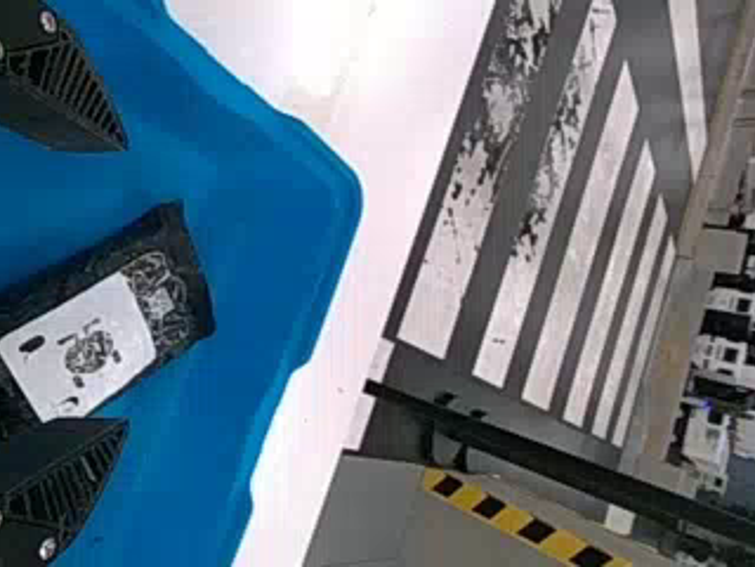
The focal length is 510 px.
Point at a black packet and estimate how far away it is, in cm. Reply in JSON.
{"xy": [38, 353], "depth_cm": 23.2}
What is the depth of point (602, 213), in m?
3.42
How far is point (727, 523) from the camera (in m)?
1.05
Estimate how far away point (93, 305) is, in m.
0.25
